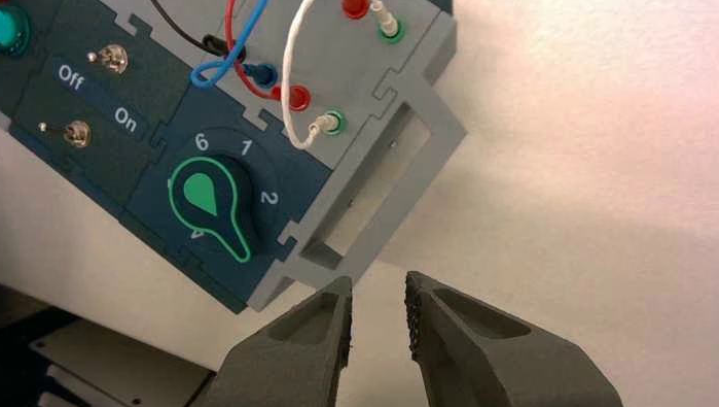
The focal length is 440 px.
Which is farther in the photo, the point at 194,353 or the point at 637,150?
the point at 194,353

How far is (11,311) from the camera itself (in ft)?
1.398

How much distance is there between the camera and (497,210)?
31.6 cm

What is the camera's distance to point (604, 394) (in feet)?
0.235

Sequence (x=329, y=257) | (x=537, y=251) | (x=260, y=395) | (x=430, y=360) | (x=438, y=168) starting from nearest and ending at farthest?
(x=260, y=395) < (x=430, y=360) < (x=438, y=168) < (x=329, y=257) < (x=537, y=251)

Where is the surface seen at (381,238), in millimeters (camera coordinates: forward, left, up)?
(243, -12, -19)

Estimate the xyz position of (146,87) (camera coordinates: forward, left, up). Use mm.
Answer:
(261, 128, 70)

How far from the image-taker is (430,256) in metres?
0.329

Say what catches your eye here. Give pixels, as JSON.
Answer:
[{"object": "plugged wires", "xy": [287, 60]}]

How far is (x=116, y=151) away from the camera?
271mm

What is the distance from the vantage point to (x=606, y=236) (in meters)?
0.303

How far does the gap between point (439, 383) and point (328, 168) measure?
0.152m

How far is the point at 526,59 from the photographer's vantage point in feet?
0.982

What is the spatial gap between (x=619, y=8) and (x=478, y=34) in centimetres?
8.9

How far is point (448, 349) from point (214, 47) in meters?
0.204

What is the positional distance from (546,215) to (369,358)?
174mm

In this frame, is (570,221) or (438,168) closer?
(438,168)

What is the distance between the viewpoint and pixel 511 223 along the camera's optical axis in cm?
31.5
